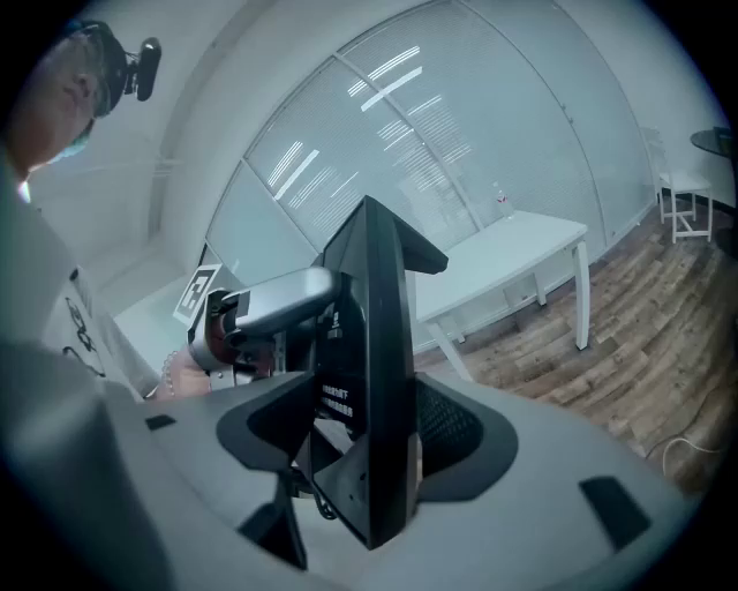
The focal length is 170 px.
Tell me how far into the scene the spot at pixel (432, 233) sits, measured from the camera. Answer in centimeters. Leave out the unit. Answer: 112.8
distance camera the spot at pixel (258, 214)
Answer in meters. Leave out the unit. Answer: 1.310
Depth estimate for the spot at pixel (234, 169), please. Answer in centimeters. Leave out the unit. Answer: 112.4
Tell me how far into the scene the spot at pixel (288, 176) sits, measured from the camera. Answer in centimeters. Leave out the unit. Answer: 111.9
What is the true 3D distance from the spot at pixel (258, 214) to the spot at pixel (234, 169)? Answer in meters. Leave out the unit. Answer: 0.502
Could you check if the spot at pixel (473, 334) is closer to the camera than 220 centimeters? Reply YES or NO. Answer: YES.
